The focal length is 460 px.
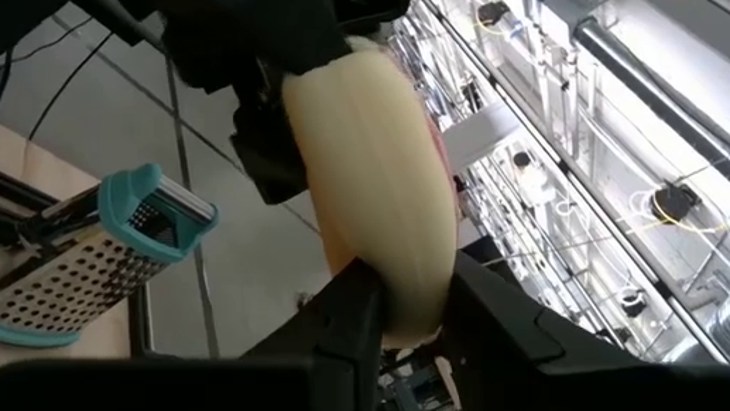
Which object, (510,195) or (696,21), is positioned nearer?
(696,21)

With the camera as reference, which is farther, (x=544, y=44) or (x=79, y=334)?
(x=544, y=44)

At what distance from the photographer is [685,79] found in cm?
315.8

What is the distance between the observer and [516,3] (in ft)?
14.117

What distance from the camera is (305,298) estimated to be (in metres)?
3.899

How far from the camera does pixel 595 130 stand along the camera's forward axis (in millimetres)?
4376

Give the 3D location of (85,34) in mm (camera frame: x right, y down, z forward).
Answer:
(-1795, -1097, 2921)

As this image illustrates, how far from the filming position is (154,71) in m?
3.568

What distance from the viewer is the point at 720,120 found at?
3053 millimetres

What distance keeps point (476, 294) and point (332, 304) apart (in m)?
0.025

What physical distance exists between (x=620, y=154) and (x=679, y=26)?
1481mm

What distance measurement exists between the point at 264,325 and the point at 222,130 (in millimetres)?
1962

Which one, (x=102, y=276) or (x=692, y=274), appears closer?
(x=102, y=276)

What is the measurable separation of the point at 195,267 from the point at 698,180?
11.968 feet

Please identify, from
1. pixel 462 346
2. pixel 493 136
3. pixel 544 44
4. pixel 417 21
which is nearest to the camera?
pixel 462 346

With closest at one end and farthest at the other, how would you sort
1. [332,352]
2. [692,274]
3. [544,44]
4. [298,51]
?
[332,352] < [298,51] < [692,274] < [544,44]

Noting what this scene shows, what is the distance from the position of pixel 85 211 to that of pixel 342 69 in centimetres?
48.8

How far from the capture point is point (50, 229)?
492mm

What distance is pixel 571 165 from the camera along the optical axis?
15.804ft

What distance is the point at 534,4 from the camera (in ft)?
12.952

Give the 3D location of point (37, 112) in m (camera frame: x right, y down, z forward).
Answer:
(-1.549, -0.441, 2.166)

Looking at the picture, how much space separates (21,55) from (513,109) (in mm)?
4483

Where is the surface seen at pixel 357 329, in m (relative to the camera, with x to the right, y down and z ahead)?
(-0.001, 0.019, 0.070)
